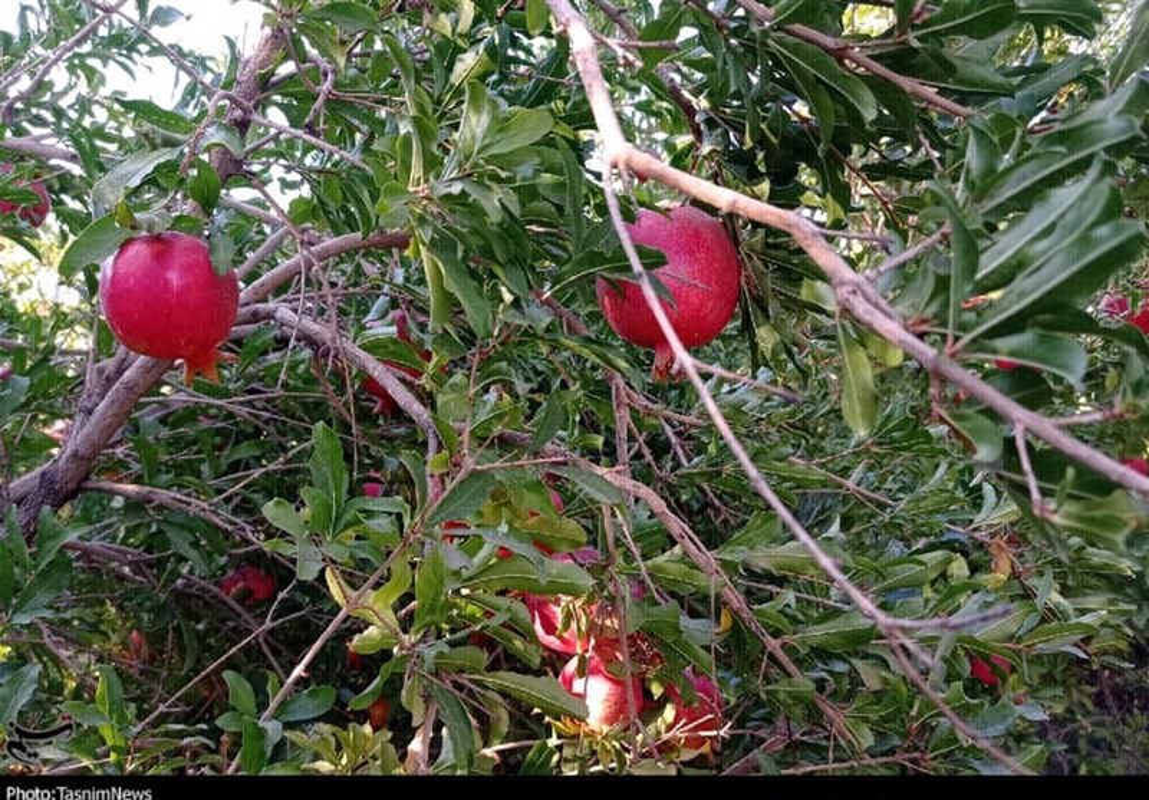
How much is the width of the ripe pomegranate at (682, 279) (mm)?
81 mm.
From end to end, how long is the green leaf at (532, 576) (mm)?
74 mm.
